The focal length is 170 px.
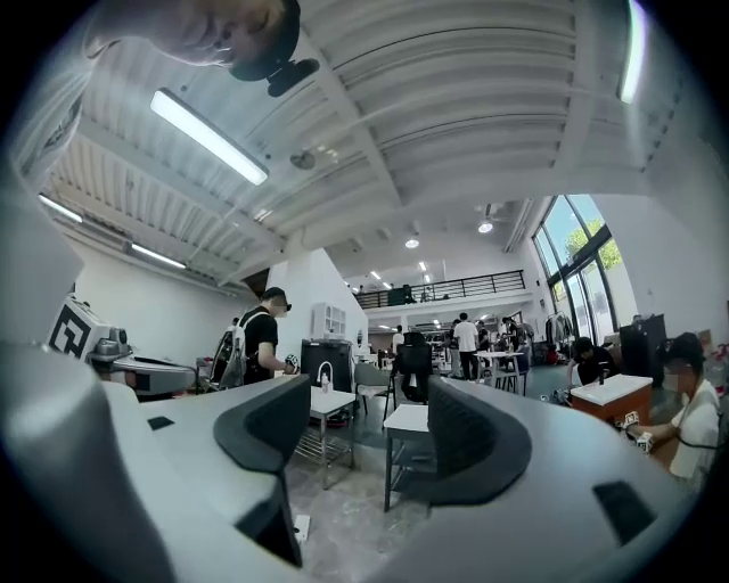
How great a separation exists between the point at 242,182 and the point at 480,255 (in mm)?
7797

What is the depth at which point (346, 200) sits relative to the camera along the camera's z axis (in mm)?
1824

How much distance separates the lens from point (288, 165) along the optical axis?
132.9 cm

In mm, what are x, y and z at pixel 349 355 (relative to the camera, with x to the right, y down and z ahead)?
(-219, 815, 2108)

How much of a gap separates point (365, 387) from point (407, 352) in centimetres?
67.2

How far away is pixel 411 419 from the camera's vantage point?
3.205 ft

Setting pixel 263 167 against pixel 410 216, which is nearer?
pixel 263 167

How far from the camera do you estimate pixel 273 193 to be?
162.5 centimetres

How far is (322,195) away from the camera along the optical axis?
1.731m

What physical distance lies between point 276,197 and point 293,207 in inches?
9.47

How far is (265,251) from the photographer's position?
2.597 metres

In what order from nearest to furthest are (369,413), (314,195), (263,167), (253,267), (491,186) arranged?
(263,167) → (491,186) → (314,195) → (369,413) → (253,267)

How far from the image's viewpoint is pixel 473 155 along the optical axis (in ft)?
3.841

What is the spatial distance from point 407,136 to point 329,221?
1317mm

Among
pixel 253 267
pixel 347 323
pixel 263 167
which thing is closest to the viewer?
pixel 263 167

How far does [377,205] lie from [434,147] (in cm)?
82.3

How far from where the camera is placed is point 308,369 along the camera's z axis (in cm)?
193.0

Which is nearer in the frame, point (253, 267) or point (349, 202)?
point (349, 202)

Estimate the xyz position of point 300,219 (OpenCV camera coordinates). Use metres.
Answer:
(-0.870, -0.958, 2.081)

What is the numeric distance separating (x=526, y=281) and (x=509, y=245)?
5.111 feet

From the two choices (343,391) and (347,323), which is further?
(347,323)

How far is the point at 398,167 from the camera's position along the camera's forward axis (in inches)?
55.18

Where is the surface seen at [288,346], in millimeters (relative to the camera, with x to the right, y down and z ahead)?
(-929, 657, 1908)
